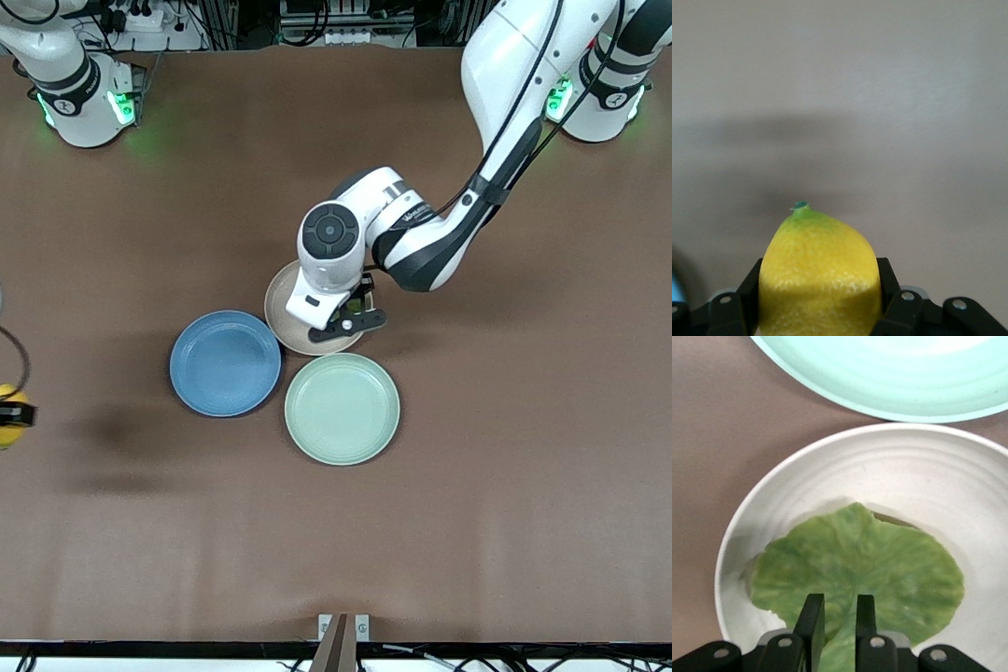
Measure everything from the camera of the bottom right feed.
As the crow flies, the lettuce at column 869, row 566 to the surface at column 817, row 411 is 0.086 m.
Seen from the camera, the lettuce at column 869, row 566 lies at a depth of 0.195 m.
In the comparison between the surface at column 746, row 665 and the beige plate at column 1007, row 543, the closer to the camera is the surface at column 746, row 665.
The scene depth at the surface at column 723, row 592 is 0.197 m.
A straight line from the surface at column 723, row 592 to the beige plate at column 1007, row 543 would be 0.156 m long.
Going straight from the surface at column 730, row 416 to the surface at column 874, row 426 covers 0.081 m.
The surface at column 817, row 411 has a depth from the camera of 0.186 m.
In this photo, of the surface at column 874, row 426 and the surface at column 730, row 416, the one closer to the camera is the surface at column 874, row 426.
